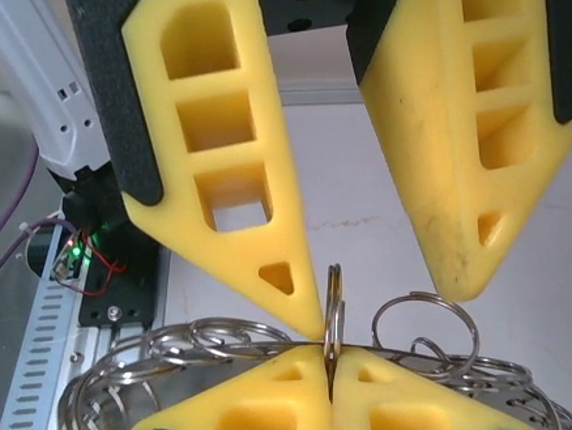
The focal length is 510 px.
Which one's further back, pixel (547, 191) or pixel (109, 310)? Pixel (547, 191)
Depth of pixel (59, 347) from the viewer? 50.5 centimeters
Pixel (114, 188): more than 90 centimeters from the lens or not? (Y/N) N
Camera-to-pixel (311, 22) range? 13.1 centimeters
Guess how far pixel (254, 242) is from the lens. 8.0 centimeters
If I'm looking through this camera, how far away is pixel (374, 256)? 55.6 centimeters
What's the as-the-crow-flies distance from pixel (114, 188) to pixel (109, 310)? 13.3 centimeters
